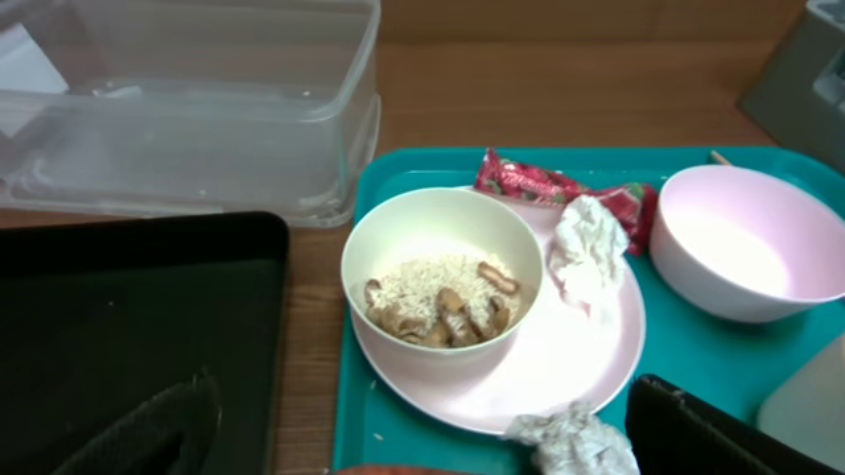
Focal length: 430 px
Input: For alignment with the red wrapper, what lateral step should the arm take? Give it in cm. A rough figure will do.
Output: 6 cm to the right, more or less.
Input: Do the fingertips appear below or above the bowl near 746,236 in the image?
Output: In the image, the fingertips are below the bowl near 746,236.
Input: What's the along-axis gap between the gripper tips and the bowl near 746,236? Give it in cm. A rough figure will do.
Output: Around 22 cm forward.
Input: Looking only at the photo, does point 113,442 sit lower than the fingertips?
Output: Yes.
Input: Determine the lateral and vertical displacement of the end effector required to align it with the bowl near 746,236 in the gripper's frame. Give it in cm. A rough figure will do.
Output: It's 25 cm to the right and 7 cm down.
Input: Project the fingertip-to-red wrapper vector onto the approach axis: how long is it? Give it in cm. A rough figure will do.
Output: Still 22 cm.
